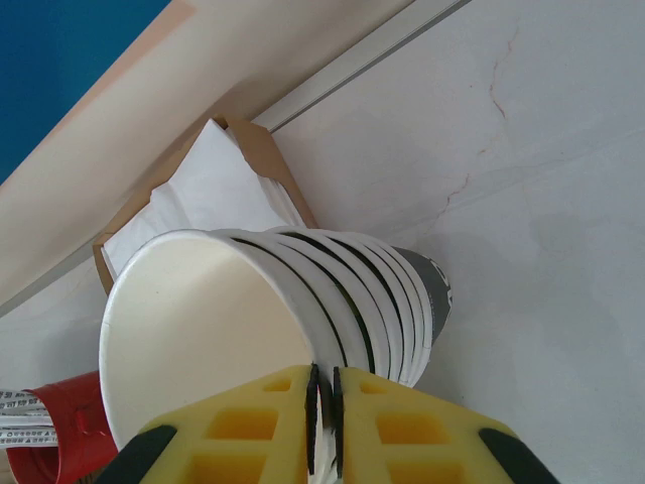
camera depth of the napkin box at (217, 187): 13in.
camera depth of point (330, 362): 4in.
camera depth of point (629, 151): 9in.
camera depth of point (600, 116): 9in.
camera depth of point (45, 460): 15in.
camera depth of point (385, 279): 6in.
